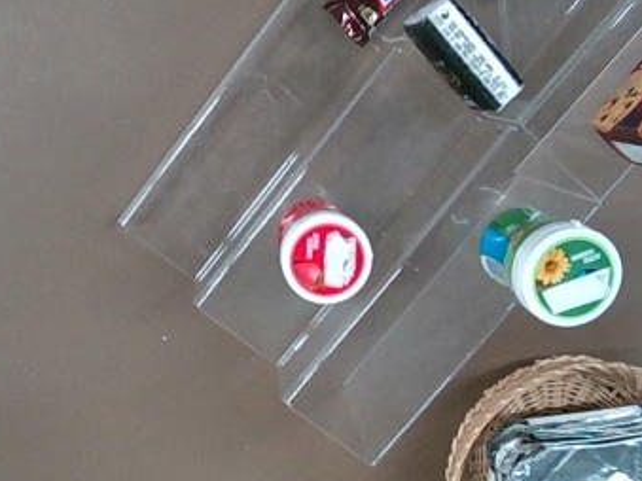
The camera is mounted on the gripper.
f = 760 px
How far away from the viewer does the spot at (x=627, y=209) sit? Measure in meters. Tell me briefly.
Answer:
0.611 m from the camera.
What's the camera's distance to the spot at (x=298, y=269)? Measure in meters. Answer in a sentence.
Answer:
The depth is 0.404 m.
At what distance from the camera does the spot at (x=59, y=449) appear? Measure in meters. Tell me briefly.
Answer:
About 0.610 m from the camera.
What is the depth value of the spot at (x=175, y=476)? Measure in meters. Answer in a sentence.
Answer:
I'd say 0.623 m.
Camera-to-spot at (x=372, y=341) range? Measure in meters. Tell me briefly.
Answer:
Estimated at 0.586 m.
